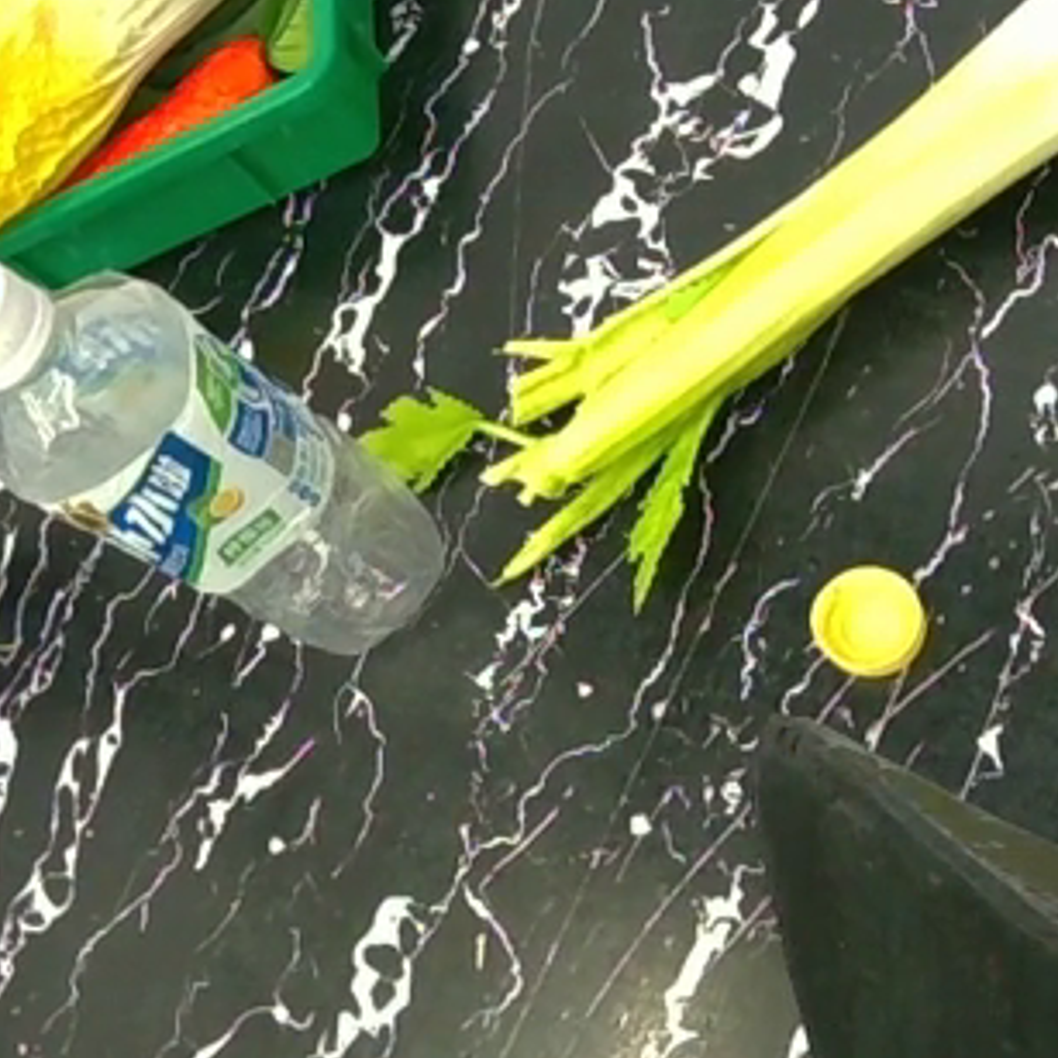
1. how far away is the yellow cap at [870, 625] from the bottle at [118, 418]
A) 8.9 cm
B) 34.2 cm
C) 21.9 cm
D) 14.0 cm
C) 21.9 cm
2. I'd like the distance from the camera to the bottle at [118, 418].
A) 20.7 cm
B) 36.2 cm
B) 36.2 cm
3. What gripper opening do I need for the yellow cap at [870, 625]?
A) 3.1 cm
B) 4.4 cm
A) 3.1 cm
